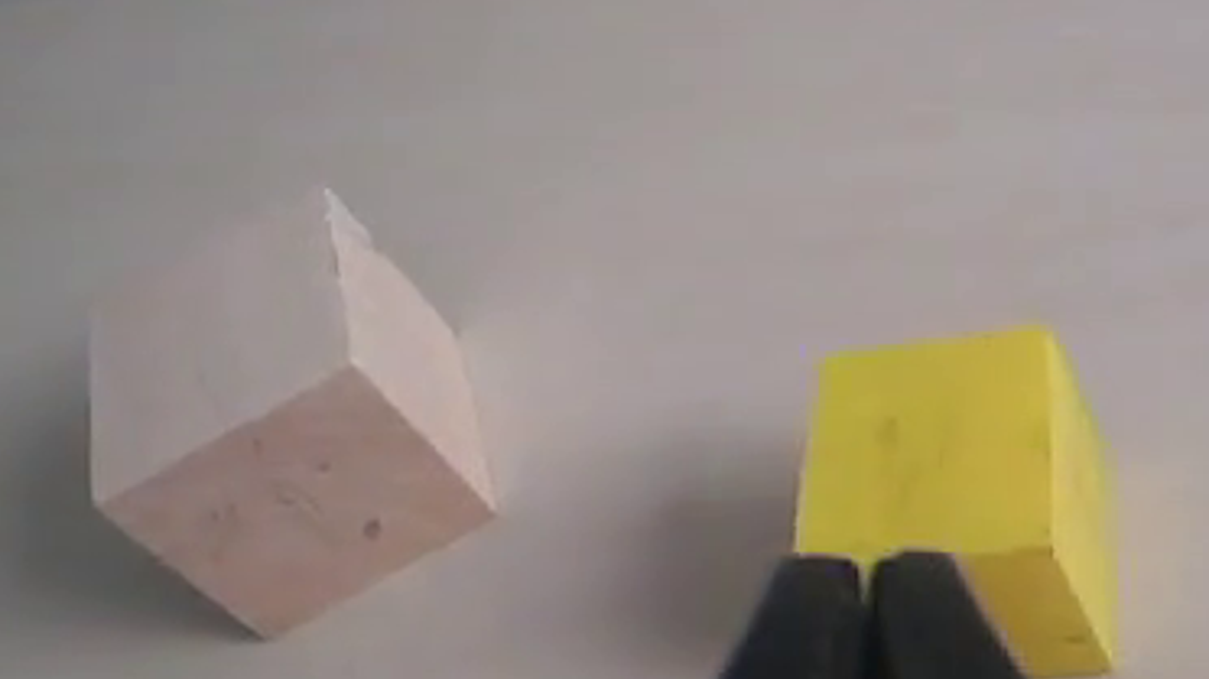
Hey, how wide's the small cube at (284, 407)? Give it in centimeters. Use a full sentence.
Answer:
Width-wise, the small cube at (284, 407) comes in at 11.8 centimeters.
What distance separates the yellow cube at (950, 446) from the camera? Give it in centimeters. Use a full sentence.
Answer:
The yellow cube at (950, 446) sits 36.8 centimeters from the camera.
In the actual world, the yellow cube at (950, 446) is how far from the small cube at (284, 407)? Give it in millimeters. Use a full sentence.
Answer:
Measured in 3D, the distance from the yellow cube at (950, 446) to the small cube at (284, 407) is 181 millimeters.
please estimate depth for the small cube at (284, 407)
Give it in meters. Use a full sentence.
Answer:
Looking through the camera, the small cube at (284, 407) is about 0.424 meters away.
